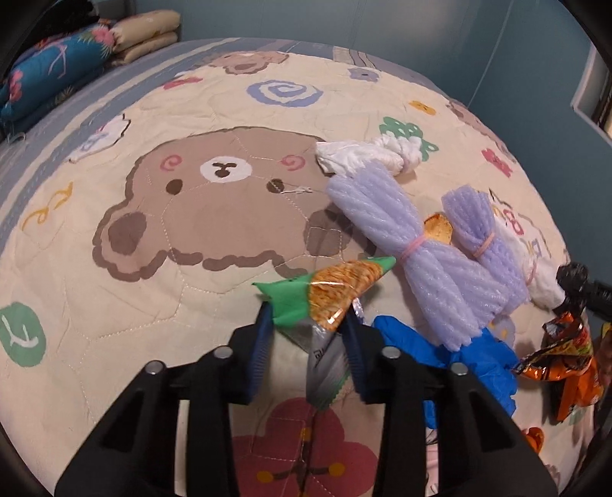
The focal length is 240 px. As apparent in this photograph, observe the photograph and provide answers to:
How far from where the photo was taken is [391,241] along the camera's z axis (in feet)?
0.485

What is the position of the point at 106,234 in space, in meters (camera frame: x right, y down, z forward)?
(-0.157, -0.011, 0.134)

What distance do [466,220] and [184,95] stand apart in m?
0.402

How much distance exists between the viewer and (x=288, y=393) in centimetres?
10.8

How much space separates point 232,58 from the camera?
0.389 m

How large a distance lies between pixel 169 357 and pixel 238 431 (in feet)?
0.183

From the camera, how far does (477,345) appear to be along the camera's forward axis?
12.1cm

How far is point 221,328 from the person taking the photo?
124mm

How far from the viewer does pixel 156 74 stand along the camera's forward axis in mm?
467

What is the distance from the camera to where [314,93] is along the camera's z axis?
30.8 centimetres

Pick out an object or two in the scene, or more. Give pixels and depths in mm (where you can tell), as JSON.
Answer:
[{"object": "orange wrapper", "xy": [565, 359]}, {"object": "snack packet", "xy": [332, 294], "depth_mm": 114}, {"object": "blue glove", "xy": [466, 355], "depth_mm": 110}, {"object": "quilt", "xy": [153, 287], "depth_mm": 126}]

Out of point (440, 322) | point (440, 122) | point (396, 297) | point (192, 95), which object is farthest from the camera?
point (440, 122)

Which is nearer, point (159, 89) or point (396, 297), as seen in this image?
point (396, 297)

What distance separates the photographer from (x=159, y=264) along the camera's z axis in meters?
0.136

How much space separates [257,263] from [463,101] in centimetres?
176.7

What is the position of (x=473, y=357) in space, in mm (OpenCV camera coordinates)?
(105, 69, 108)

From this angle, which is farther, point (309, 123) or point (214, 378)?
point (309, 123)

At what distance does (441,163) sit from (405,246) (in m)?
0.199
